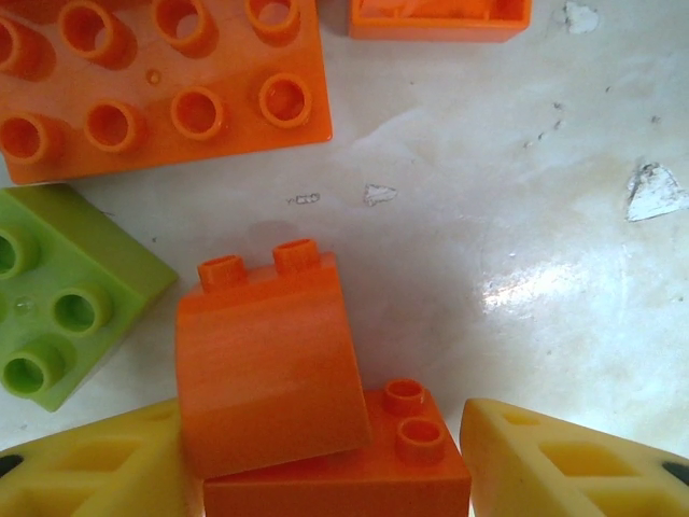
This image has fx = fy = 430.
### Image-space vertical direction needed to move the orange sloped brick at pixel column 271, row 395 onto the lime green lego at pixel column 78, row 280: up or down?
up

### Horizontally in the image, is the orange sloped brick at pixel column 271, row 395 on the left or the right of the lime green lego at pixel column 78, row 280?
right

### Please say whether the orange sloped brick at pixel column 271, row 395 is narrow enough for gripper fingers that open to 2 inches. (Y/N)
Y.

